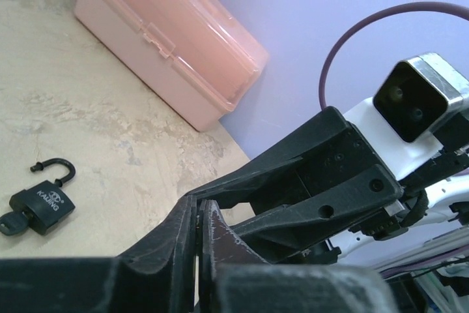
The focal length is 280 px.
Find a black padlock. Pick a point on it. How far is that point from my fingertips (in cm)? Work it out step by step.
Where the fingertips would meet: pixel (199, 205), depth ≈ 14.8 cm
Black padlock: pixel (40, 205), depth ≈ 32.9 cm
Ahead = object depth - fingertip depth = 32.9 - 14.8 = 18.1 cm
Right of the fingertips ≈ -19.8 cm
Down from the fingertips ≈ 3.0 cm
Distance = √(ahead² + right² + down²) = √(18.1² + (-19.8)² + 3.0²) = 27.0 cm
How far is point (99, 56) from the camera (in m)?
0.609
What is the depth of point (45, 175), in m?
0.382
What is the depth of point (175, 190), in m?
0.532
